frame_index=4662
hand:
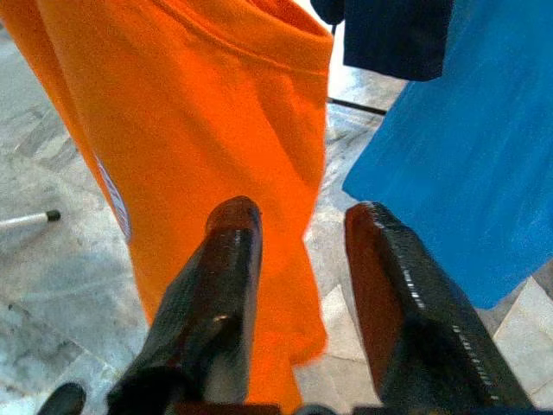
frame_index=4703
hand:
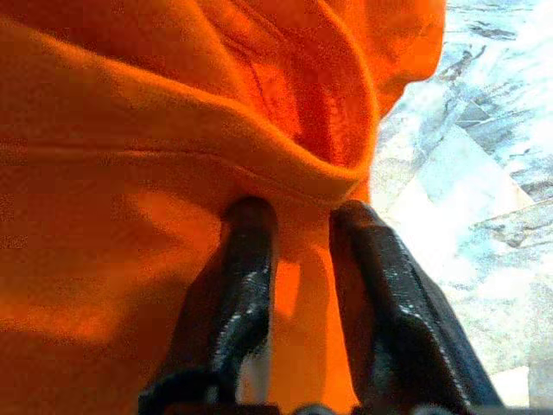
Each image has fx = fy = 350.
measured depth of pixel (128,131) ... 2.7 in
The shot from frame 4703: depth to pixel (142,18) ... 2.4 in
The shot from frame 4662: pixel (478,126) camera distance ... 23.0 in
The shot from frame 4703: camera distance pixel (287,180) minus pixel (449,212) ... -28.8 in
